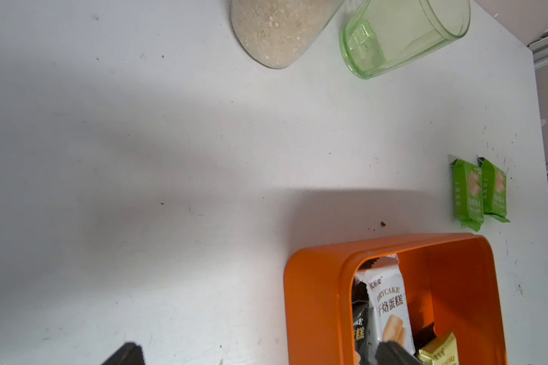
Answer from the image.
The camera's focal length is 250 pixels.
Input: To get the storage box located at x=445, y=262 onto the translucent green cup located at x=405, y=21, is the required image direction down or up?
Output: Up
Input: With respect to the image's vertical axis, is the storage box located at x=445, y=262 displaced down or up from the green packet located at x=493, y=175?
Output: Down
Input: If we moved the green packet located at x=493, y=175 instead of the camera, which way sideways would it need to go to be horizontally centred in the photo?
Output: Left
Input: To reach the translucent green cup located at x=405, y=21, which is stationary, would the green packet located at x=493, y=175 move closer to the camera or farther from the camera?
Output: Closer
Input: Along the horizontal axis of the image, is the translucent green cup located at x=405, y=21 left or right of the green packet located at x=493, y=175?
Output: Left
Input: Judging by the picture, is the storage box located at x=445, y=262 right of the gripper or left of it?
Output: Right
